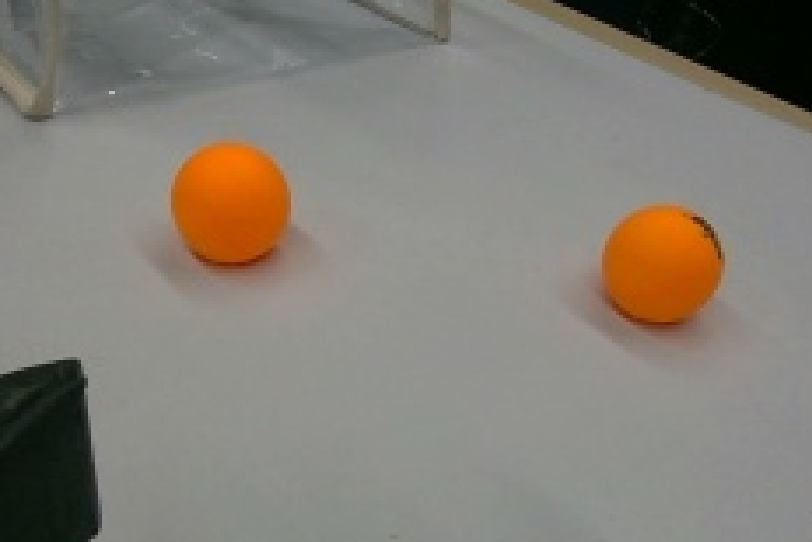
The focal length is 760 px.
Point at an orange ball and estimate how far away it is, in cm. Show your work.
Pixel: (232, 194)
Opposite edges: (231, 145), (231, 264)
Size in pixels = 264 - 145 = 119 px
Physical size ~ 3.9 cm
Depth = focal length * physical size / size in pixels = 760 * 3.9 / 119 = 24.9 cm
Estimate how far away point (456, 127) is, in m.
0.369
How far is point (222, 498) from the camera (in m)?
0.192
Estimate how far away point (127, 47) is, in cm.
39.0
